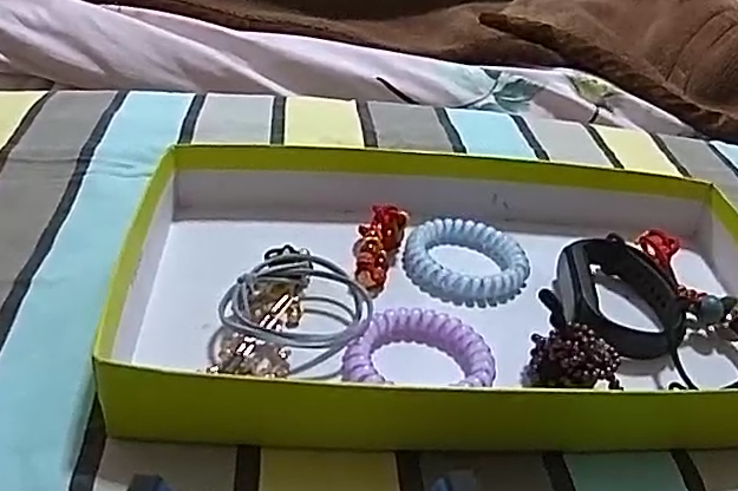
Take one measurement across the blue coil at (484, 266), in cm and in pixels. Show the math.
True size ≈ 5.5 cm
Endpoints: (403, 250), (529, 275)
Size in the image = √((529 - 403)² + (275 - 250)²) = 128 px
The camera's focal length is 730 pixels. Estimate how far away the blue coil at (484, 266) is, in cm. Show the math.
Depth = focal length × true size / size in the image = 730 × 5.5 / 128 = 31.4 cm
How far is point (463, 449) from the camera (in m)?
0.233
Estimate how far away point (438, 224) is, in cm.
32.5
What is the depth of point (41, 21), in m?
0.631
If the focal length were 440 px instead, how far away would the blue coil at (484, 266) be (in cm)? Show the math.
Depth = focal length × true size / size in the image = 440 × 5.5 / 128 = 18.9 cm
